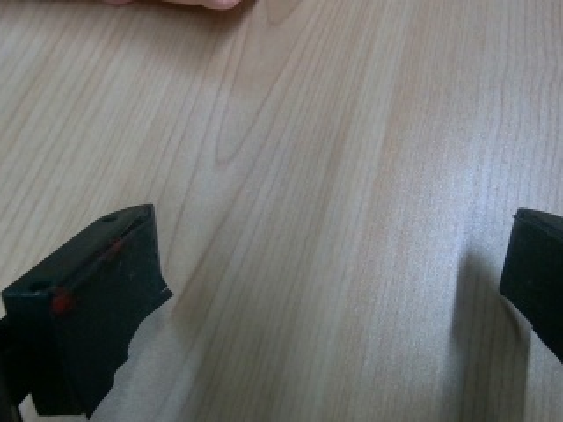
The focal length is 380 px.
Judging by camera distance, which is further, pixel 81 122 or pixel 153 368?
pixel 81 122

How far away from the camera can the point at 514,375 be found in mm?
91

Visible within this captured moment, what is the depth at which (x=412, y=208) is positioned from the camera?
0.356 ft

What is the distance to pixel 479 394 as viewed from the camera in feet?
0.29

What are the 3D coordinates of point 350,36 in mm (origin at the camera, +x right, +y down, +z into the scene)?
(25, -62, 134)

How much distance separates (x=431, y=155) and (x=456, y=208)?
18 millimetres

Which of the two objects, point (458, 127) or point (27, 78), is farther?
point (27, 78)

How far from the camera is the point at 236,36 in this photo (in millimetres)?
139

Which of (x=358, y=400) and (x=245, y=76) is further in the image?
(x=245, y=76)

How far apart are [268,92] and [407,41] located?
0.05m

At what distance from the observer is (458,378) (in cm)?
9.2

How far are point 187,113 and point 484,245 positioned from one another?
10.0cm

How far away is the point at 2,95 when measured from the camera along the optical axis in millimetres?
140

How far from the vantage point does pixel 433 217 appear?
107 millimetres

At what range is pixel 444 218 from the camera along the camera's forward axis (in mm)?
106

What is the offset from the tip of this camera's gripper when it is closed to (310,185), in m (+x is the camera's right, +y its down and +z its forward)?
(-0.005, -0.015, 0.001)

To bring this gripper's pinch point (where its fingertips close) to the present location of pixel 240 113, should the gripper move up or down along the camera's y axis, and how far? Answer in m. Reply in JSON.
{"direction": "up", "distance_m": 0.040}

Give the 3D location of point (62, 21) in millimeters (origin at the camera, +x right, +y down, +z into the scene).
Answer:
(-85, -74, 151)

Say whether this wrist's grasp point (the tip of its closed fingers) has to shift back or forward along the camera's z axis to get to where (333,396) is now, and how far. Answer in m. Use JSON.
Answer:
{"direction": "back", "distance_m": 0.020}

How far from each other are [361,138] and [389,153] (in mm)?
10

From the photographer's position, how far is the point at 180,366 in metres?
0.10

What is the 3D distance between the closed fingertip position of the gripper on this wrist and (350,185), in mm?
17

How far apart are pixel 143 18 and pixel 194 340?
121 millimetres

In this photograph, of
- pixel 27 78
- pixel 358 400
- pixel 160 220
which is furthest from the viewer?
pixel 27 78

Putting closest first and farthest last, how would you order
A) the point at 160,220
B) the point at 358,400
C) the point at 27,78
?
the point at 358,400 < the point at 160,220 < the point at 27,78

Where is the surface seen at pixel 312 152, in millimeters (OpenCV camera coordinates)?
(10, -18, 118)
